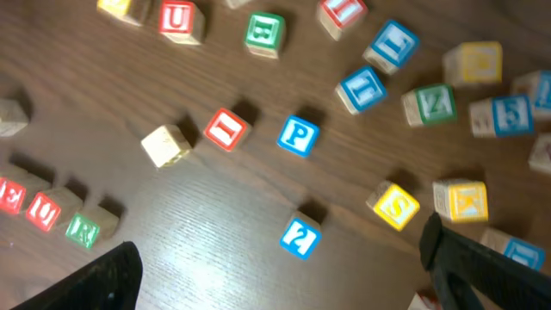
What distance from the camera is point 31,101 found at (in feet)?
1.01

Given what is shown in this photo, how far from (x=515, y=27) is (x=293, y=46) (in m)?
0.21

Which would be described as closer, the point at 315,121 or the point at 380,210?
the point at 380,210

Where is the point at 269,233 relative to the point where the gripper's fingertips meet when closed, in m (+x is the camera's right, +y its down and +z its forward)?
(-0.003, 0.048, 0.194)

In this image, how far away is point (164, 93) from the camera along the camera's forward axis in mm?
292

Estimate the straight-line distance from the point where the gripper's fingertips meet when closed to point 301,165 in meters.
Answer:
0.19

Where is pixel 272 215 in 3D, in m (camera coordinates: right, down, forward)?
(0.000, 0.064, 0.287)

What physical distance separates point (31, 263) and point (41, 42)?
0.25 m

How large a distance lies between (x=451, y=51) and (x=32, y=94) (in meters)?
0.44

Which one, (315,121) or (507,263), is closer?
(507,263)

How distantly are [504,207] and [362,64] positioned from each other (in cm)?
19.4

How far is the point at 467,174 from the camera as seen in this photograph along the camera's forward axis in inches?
10.52

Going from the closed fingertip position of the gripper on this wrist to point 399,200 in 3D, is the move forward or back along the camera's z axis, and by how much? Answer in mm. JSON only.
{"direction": "forward", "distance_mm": 148}

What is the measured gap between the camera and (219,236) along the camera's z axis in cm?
29.4

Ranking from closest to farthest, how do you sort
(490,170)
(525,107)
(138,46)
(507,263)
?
(507,263), (525,107), (490,170), (138,46)

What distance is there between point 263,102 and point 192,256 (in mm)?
179

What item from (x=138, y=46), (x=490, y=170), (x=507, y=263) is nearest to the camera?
(x=507, y=263)

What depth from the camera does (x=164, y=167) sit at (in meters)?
0.30

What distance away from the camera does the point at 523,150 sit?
261 millimetres

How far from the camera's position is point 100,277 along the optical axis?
0.07 m

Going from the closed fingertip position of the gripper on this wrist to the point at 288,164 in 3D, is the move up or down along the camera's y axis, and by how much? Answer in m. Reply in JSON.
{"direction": "up", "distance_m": 0.024}

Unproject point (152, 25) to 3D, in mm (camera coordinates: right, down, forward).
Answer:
(-125, -134, 290)

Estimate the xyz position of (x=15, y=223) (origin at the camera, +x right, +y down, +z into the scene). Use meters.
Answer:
(-0.296, 0.080, 0.318)

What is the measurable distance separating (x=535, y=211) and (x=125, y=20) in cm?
44.3

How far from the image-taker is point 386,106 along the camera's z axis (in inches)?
10.67

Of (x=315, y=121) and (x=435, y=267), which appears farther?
(x=315, y=121)

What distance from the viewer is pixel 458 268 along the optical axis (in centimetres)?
7.3
